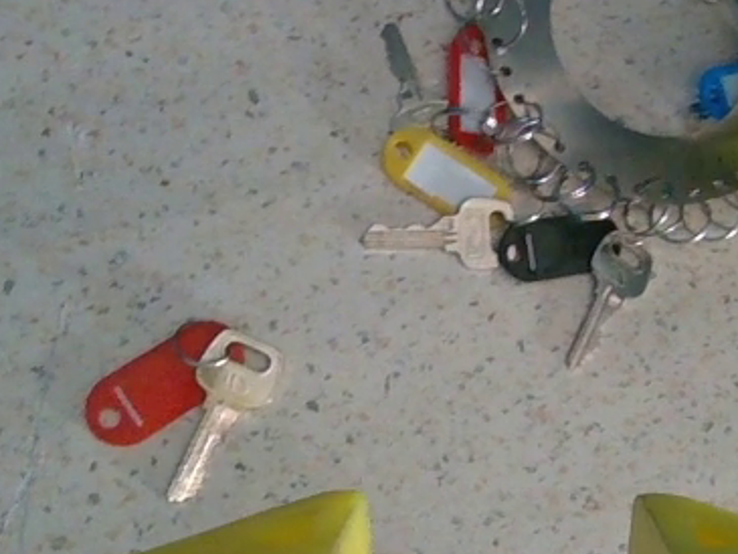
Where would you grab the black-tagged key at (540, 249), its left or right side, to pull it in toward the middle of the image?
left

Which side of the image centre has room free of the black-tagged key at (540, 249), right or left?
left

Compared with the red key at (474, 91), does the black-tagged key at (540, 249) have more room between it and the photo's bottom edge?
no

